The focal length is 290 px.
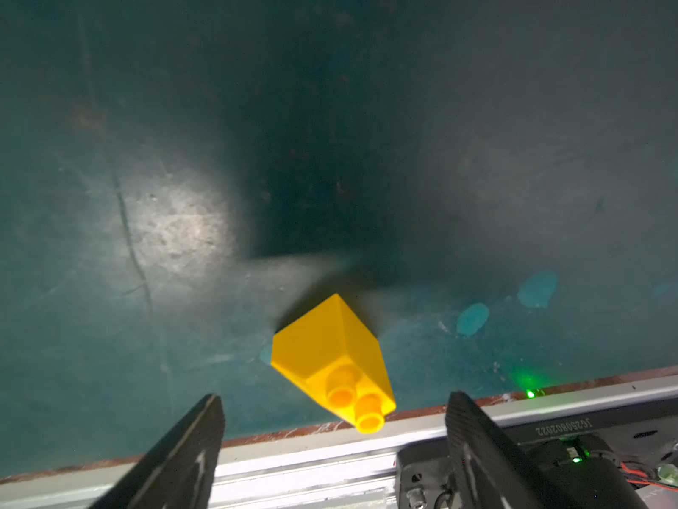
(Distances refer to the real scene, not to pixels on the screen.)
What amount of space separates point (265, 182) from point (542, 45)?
8.5cm

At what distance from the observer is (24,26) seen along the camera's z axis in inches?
2.45

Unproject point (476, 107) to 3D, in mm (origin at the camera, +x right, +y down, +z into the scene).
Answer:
(40, -40, 85)

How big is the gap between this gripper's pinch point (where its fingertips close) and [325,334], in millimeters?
24

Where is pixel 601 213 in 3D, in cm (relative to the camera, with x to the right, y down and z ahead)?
(9.7, -1.4, 10.9)

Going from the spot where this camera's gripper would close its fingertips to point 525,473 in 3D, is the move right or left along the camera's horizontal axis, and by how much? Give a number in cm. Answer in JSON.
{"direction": "right", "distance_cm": 4.4}

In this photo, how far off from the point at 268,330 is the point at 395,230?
2.48 inches

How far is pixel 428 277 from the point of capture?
11.3 centimetres

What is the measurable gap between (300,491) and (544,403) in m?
0.157

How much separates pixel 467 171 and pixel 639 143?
0.059 metres

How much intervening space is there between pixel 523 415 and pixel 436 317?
9.5 centimetres

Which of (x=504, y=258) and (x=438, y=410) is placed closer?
(x=504, y=258)

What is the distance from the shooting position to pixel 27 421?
0.410ft

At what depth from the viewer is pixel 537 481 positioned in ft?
0.216

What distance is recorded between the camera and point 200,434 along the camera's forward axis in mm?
77

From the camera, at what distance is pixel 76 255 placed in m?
0.090

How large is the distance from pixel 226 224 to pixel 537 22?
0.335 feet

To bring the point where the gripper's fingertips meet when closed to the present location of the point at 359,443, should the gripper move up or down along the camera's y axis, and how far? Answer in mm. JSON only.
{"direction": "down", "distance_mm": 50}

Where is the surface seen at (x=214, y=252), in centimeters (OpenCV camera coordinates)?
(-4.3, -0.1, 9.6)

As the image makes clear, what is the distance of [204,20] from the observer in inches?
2.60

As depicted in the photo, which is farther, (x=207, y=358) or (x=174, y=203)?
(x=207, y=358)

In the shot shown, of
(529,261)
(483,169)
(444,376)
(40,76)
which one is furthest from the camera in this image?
(444,376)

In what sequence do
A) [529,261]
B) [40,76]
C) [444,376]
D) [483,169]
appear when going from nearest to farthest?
1. [40,76]
2. [483,169]
3. [529,261]
4. [444,376]

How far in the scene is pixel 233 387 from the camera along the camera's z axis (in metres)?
0.131

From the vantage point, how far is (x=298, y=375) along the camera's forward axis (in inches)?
3.66

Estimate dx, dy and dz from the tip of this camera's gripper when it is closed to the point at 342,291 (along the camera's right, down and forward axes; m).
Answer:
(0.004, -0.036, 0.015)

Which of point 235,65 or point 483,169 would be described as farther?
point 483,169
